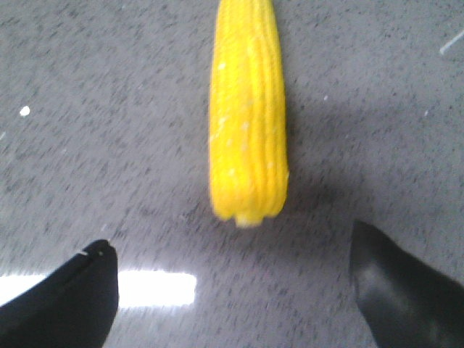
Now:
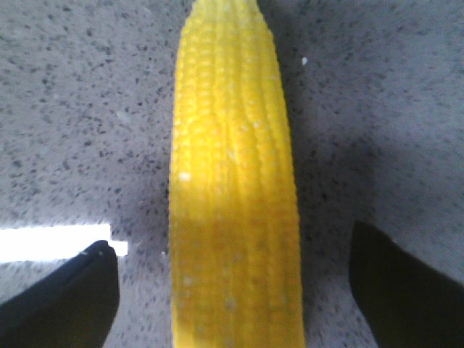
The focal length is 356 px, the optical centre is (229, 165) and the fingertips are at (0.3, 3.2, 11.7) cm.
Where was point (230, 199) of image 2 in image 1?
[245, 79]
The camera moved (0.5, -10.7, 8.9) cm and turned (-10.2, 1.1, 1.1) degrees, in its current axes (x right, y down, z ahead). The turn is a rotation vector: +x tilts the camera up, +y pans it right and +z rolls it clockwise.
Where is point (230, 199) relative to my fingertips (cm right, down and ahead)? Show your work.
In image 1: (245, 79)
Lens distortion: small
Corrected for the turn = (245, 79) rotated by (10.2, -1.1, -1.1) degrees = (237, 8)
Parallax in y = 8 − 199 = -191 px
Pixels from centre = 8 − 165 = -157 px
Depth = (focal length × move down − pixels from centre × move ahead) / parallax = (356 × (-10.7) − (-157) × 8.9) / (-191) = (-3809.2 − (-1397.3)) / (-191) = -2411.9 / (-191) = 12.6 cm
Right of the camera = (x − centre x) × depth / focal length = (230 − 229) × 12.6 / 356 = 0.0 cm
Down from the camera = (y − centre y) × depth / focal length = (199 − 165) × 12.6 / 356 = 1.2 cm
Offset = (right, down, depth) − fingertips = (0.0, 1.2, 12.6) − (0.3, 3.2, 11.7) = (-0.3, -2.0, 0.9) cm
Between the fingers? no
